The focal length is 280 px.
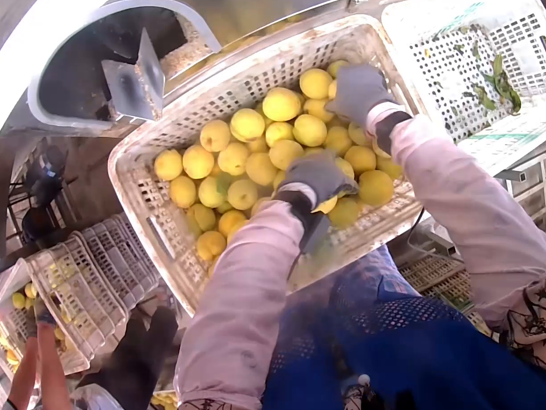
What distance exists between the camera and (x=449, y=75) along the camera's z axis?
58.6cm

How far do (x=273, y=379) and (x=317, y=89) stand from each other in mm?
501

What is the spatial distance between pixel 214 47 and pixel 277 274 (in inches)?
11.61

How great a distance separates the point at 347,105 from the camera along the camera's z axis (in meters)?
0.422

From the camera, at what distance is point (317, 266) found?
17.62 inches

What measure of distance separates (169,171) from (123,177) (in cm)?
11.5

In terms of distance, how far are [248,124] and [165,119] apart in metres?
0.189

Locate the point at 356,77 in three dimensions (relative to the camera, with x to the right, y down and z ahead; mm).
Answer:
(134, -216, 410)

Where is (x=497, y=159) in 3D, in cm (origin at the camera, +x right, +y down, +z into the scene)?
(42.1, -8.8, 38.6)

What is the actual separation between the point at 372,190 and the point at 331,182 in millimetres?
128

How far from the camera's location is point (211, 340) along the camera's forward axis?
23.9 cm

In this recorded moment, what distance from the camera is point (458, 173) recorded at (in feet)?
0.849

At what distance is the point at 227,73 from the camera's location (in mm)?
388

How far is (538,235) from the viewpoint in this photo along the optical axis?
0.540ft

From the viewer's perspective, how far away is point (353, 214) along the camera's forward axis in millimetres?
524

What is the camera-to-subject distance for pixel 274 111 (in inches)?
21.50

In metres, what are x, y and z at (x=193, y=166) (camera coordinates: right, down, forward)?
(-0.174, -0.082, 0.572)

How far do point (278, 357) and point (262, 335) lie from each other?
30 mm
